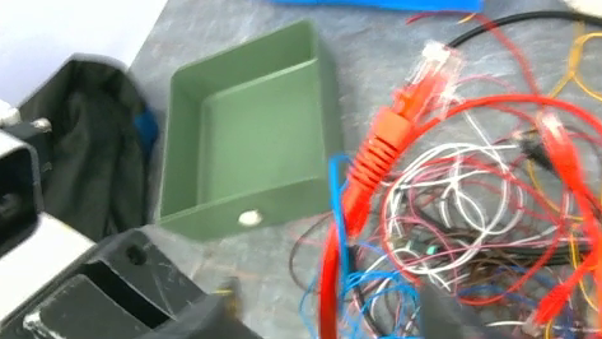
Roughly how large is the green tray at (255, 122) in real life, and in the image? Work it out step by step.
Physical size ≈ 19.2 cm
Edges: (164, 151), (338, 111)
Size in pixels = sqrt((338 - 164)^2 + (151 - 111)^2) = 179 px
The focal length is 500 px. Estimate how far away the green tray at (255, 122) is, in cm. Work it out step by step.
Distance from the camera = focal length * physical size / size in pixels = 500 * 19.2 / 179 = 53.6 cm
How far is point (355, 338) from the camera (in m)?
0.437
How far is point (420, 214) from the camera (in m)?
0.443
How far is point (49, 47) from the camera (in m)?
0.681
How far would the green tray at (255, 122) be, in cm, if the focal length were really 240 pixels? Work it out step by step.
Distance from the camera = focal length * physical size / size in pixels = 240 * 19.2 / 179 = 25.7 cm
